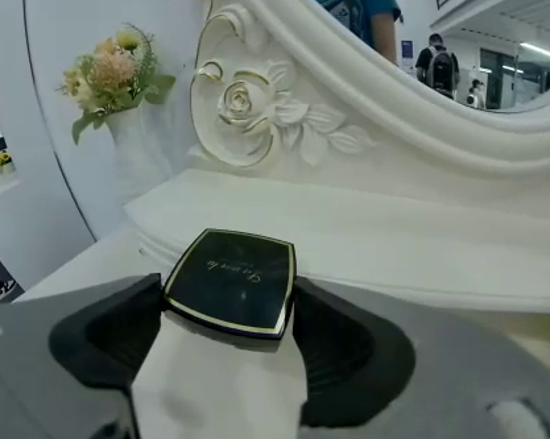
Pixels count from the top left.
In terms of distance to the camera, which is greater: the spot at (372, 191) or the flat black compact located at (231, 276)?
a) the spot at (372, 191)
b) the flat black compact located at (231, 276)
Answer:
a)
Going by depth from the camera, is the spot at (152, 161) the nearer one relative to the spot at (377, 40)?
a) No
b) Yes
Answer:
a)
Compute the depth of the spot at (128, 327) in camera coordinates.
a) 0.028 meters
b) 0.056 meters
Answer:
b)
Estimate the true distance between the flat black compact located at (231, 276) and the spot at (219, 24).
a) 0.036 meters
b) 0.235 meters
c) 0.068 meters
d) 0.126 meters
Answer:
b)
If I'm looking through this camera, how far away is the spot at (151, 57)?
a) 0.103 meters
b) 0.059 meters
c) 0.181 meters
d) 0.318 meters
Answer:
c)
Which of the spot at (219, 24) and the spot at (124, 111) is the camera farther from?
a) the spot at (219, 24)
b) the spot at (124, 111)
Answer:
b)
